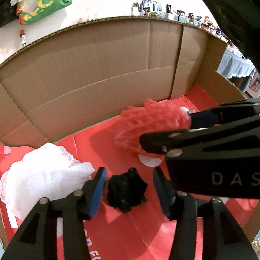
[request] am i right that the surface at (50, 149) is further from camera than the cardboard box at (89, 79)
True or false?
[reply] False.
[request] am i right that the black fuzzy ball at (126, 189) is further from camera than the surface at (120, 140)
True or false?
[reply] False.
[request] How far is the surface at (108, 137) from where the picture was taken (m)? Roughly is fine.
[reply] About 0.17 m.
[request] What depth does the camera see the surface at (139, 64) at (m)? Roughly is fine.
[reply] About 0.14 m.
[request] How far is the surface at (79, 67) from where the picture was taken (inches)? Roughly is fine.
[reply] About 4 in.
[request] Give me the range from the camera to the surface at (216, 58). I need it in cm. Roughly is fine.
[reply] About 14 cm.
